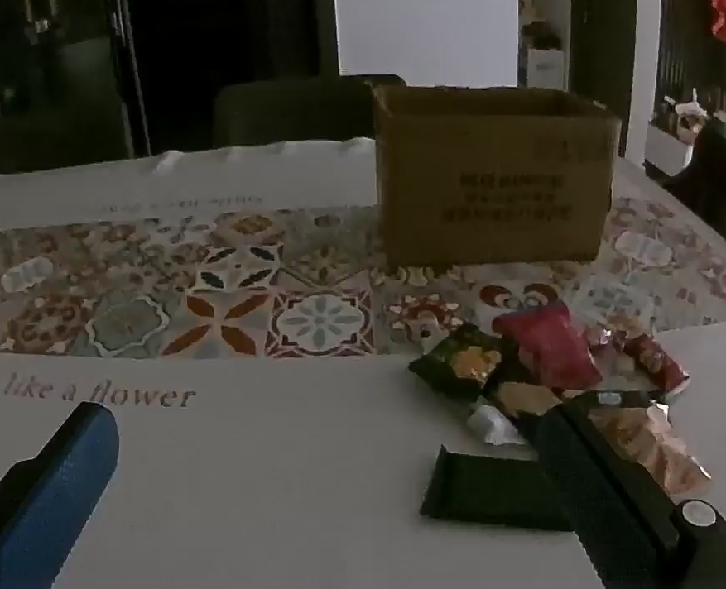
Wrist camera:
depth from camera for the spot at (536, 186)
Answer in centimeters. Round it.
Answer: about 45 centimeters
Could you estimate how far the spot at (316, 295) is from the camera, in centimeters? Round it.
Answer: about 47 centimeters
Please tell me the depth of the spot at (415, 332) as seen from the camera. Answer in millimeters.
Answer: about 414 millimeters
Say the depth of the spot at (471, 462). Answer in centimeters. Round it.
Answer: about 29 centimeters
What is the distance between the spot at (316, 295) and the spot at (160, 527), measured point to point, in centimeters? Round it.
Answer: about 26 centimeters
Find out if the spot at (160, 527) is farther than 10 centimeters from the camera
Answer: yep
